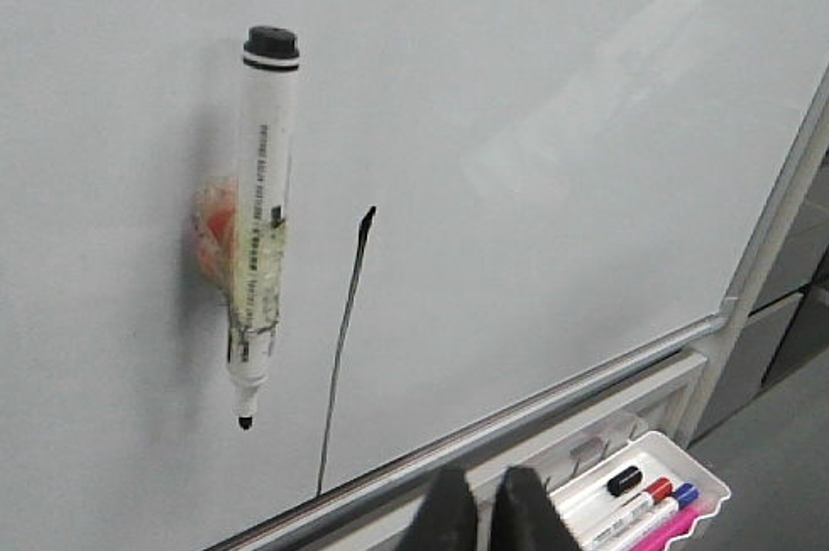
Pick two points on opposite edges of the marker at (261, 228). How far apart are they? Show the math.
Real size ≈ 1.5 cm
Endpoints: (235, 226), (285, 230)
Apparent size = √((285 - 235)² + (230 - 226)²) = 50 px
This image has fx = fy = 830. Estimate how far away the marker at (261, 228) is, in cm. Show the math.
Depth = focal length × real size / apparent size = 830 × 1.5 / 50 = 24.9 cm
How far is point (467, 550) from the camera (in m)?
0.09
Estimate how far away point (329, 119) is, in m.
0.28
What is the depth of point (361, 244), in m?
0.32
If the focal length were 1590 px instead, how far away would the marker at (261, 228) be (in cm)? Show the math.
Depth = focal length × real size / apparent size = 1590 × 1.5 / 50 = 47.7 cm
